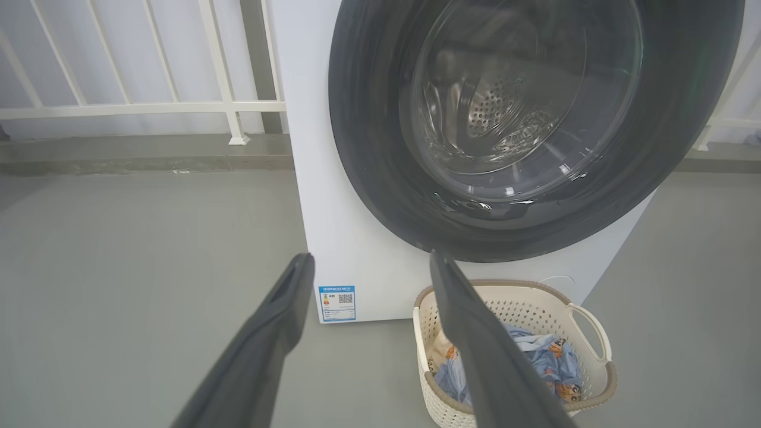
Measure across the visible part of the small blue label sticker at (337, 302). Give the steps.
True size ≈ 6.1 cm
Endpoints: (321, 304), (354, 302)
Apparent size = √((354 − 321)² + (304 − 302)²) = 33 px
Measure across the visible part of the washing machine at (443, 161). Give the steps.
True size ≈ 51.6 cm
Endpoints: (294, 161), (679, 161)
Apparent size = 679 − 294 = 385 px
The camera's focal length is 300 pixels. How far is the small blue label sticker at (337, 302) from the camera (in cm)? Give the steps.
Distance = focal length × true size / apparent size = 300 × 6.1 / 33 = 55.5 cm
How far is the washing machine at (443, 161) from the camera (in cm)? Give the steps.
Distance = focal length × true size / apparent size = 300 × 51.6 / 385 = 40.2 cm
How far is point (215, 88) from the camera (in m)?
0.94
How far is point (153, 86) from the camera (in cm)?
91.5
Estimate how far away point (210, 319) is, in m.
0.60
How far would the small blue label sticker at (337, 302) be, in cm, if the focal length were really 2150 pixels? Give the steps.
Distance = focal length × true size / apparent size = 2150 × 6.1 / 33 = 397.4 cm
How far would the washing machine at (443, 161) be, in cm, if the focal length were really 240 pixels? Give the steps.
Distance = focal length × true size / apparent size = 240 × 51.6 / 385 = 32.2 cm
